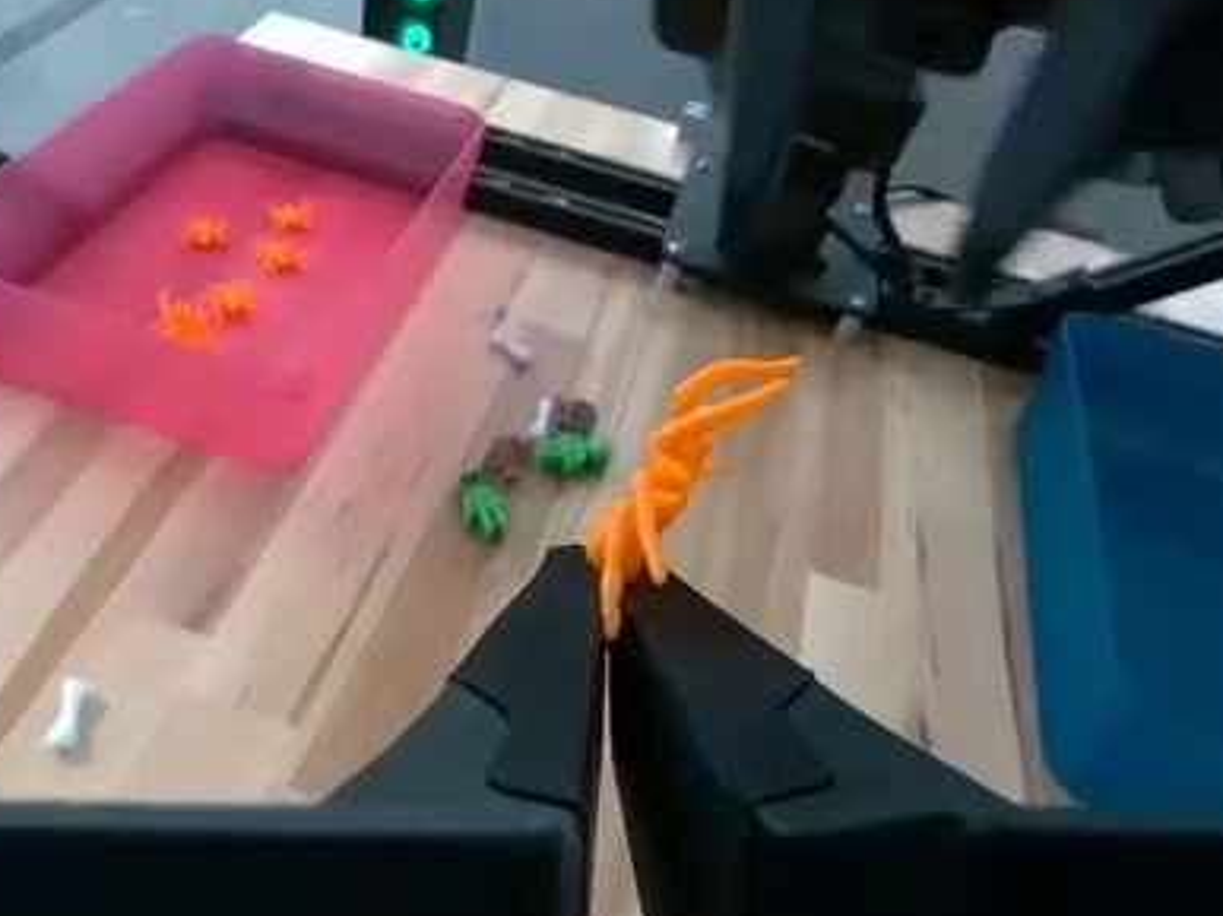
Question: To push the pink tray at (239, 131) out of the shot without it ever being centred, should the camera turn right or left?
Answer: right

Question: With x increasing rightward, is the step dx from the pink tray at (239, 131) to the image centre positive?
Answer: yes

